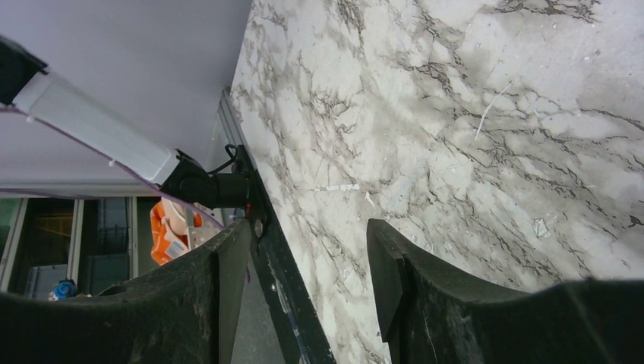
1. Quick one: depth of the spot at pixel (x=216, y=36)?
a) 26 inches
b) 47 inches
c) 15 inches
a
2. Where along the depth axis is the spot at pixel (x=113, y=152), counting from the camera?
a) 34 inches
b) 123 inches
c) 65 inches
d) 18 inches
d
3. checking depth order, the spot at pixel (x=326, y=46) or the spot at pixel (x=361, y=185) nearer the camera?
a) the spot at pixel (x=326, y=46)
b) the spot at pixel (x=361, y=185)
b
4. Give me the depth of the spot at pixel (x=430, y=105).
a) 10 inches
b) 2 inches
c) 3 inches
d) 6 inches
a
